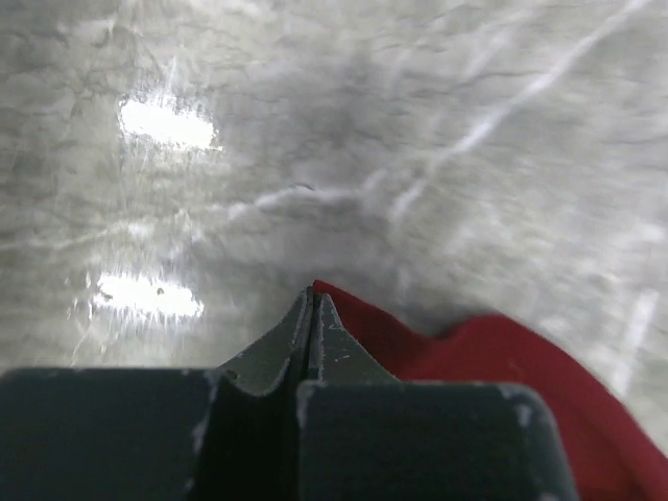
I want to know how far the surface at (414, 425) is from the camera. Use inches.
Somewhere near 1.2 in.

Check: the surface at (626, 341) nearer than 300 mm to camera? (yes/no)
yes

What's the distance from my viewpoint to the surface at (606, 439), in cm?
The camera is 21.5 cm from the surface at (606, 439).

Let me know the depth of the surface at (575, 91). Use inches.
Roughly 6.5 in.

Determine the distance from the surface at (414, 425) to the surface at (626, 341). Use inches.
The distance is about 9.0 in.

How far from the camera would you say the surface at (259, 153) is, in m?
Looks like 0.149 m.

